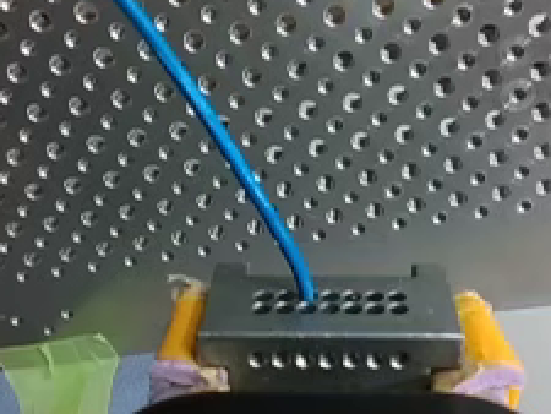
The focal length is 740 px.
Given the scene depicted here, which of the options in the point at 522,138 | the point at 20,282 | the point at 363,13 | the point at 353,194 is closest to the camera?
the point at 363,13

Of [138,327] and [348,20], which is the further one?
[138,327]

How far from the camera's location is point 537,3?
0.277 meters

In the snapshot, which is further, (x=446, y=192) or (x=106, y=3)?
(x=446, y=192)

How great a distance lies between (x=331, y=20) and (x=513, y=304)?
173mm

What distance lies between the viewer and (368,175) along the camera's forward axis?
1.103ft

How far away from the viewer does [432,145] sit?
0.322 m

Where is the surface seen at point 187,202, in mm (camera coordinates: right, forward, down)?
(-41, 351, -2)

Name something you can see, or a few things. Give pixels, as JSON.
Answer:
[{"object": "connector", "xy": [326, 317]}, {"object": "blue cable", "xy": [189, 94]}]

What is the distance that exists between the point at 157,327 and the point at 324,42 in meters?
0.187

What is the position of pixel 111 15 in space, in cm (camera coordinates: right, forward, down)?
(-6.5, 29.9, -7.6)

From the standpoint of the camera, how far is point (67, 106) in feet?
1.073

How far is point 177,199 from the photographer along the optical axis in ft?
1.150

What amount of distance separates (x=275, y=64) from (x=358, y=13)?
0.040 m

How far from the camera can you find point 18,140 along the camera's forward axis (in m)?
0.340

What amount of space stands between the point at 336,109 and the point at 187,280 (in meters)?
0.126

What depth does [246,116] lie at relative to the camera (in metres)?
0.320

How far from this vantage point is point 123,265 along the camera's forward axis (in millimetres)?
379
